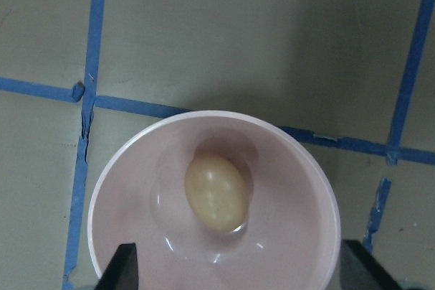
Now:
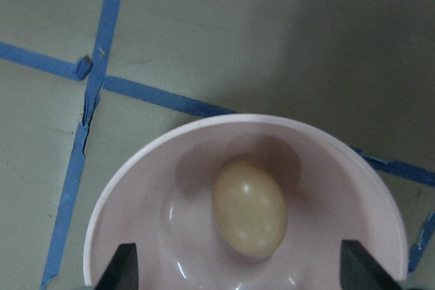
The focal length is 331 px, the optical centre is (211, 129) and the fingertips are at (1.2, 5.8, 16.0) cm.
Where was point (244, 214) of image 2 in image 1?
[212, 197]
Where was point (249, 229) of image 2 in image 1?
[216, 209]
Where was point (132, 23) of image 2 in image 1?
[112, 51]
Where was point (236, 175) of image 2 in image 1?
[202, 165]
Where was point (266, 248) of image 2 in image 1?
[233, 222]
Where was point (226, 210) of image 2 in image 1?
[198, 195]
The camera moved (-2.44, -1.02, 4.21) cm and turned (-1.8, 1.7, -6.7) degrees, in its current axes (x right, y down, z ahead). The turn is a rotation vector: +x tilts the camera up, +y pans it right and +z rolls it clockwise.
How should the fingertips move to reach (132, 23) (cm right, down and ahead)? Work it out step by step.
In image 1: (112, 51)
Lens distortion: small
With the camera's turn undone = (112, 51) rotated by (1.8, -1.7, 6.7) degrees = (111, 27)
Parallax in x = 111 - 132 = -21 px
Pixels from centre = 111 - 211 = -100 px
Depth = (focal length * move right - pixels from centre * move ahead) / parallax = (331 * (-2.44) - (-100) * 4.21) / (-21) = (-807.64 - (-421)) / (-21) = -386.64 / (-21) = 18.4 cm
Right of the camera = (x - centre x) * depth / focal length = (132 - 211) * 18.4 / 331 = -4.4 cm
Down from the camera = (y - centre y) * depth / focal length = (23 - 129) * 18.4 / 331 = -5.9 cm
Offset = (right, down, depth) - fingertips = (-4.4, -5.9, 18.4) - (1.2, 5.8, 16.0) = (-5.6, -11.7, 2.4) cm
If I closed now, would that point be between the fingertips? no
